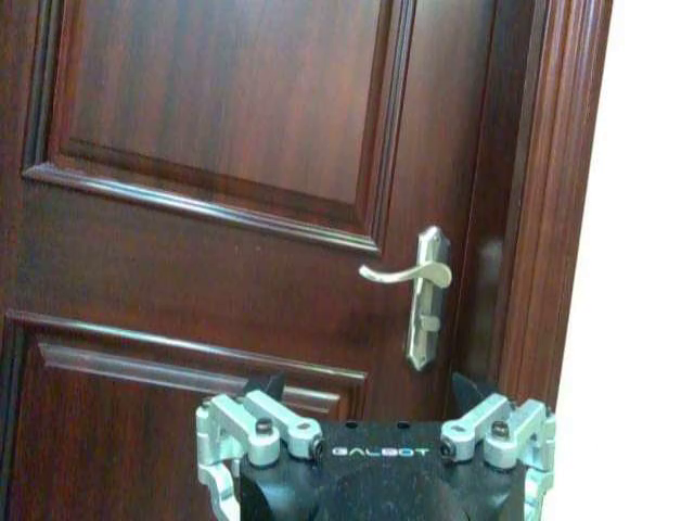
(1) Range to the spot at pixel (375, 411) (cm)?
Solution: The camera is 50.2cm from the spot at pixel (375, 411).
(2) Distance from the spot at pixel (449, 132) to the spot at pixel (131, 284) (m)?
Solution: roughly 0.450m
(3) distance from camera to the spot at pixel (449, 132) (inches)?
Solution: It's about 19.3in away.
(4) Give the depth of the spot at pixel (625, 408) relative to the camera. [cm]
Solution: Close to 43.4cm.
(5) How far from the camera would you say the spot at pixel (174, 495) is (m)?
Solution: The camera is 0.478m from the spot at pixel (174, 495).
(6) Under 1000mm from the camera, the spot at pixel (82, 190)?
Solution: Yes.
